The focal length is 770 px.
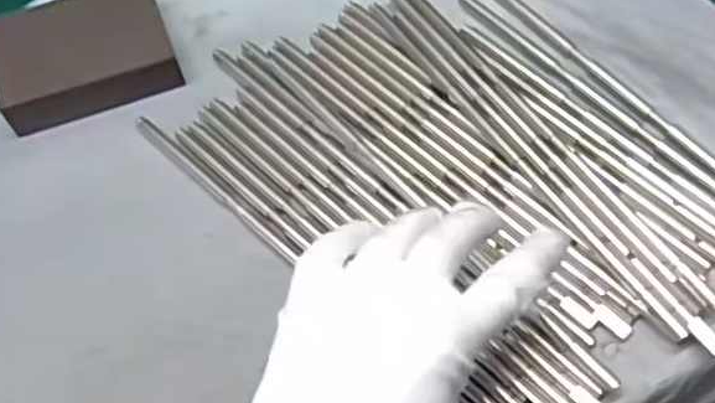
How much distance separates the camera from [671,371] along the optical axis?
13.50 inches

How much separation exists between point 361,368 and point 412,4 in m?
0.26

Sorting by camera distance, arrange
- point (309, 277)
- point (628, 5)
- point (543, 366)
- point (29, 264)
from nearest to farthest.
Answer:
point (309, 277) < point (543, 366) < point (29, 264) < point (628, 5)

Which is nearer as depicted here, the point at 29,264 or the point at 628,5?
the point at 29,264

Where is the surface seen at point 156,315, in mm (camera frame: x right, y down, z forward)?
(-99, 57, 380)

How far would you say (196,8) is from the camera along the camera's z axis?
0.48 m

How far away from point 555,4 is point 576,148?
4.22 inches

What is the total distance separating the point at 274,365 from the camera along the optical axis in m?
0.29

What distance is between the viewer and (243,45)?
0.47 m

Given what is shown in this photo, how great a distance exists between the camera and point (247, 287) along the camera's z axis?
386mm

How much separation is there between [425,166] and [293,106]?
3.33 inches

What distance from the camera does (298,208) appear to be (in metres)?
0.41

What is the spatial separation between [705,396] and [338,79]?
263 mm

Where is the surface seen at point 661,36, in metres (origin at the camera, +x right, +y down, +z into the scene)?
(0.174, -0.094, 0.440)

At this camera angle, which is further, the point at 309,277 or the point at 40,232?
the point at 40,232

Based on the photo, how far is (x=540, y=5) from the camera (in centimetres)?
46.4

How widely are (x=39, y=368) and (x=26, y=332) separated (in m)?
0.02

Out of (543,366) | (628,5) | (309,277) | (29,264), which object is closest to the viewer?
(309,277)

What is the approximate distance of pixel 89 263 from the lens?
1.298 ft

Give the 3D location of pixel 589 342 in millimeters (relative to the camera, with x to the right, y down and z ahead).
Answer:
(109, 66, 350)

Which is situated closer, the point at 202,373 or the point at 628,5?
the point at 202,373

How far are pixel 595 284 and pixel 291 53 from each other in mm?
220

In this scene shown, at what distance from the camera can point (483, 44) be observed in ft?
1.48
